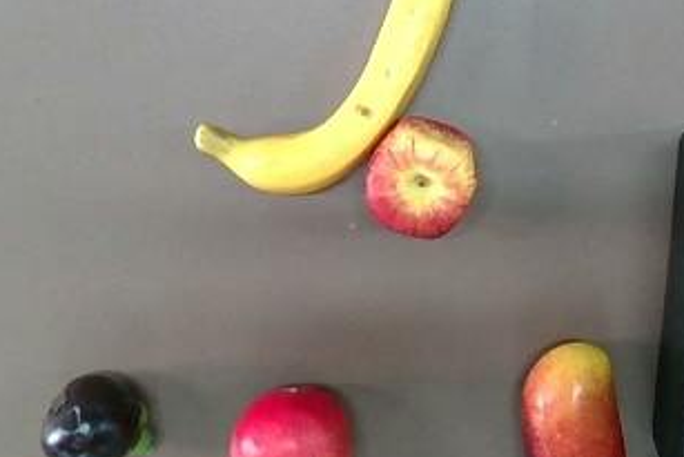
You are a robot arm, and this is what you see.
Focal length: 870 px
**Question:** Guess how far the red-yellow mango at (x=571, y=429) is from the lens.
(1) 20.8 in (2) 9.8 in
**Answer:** 1

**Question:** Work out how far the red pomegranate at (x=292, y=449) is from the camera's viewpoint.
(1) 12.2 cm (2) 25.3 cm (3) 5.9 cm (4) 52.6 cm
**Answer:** 4

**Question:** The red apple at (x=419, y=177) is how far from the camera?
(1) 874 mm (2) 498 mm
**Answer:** 2

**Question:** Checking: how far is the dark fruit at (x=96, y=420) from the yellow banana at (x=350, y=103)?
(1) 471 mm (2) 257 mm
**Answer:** 2

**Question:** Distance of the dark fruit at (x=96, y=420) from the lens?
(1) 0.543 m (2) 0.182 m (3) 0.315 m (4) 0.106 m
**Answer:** 1

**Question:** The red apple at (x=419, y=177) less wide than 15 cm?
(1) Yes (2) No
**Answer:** 1

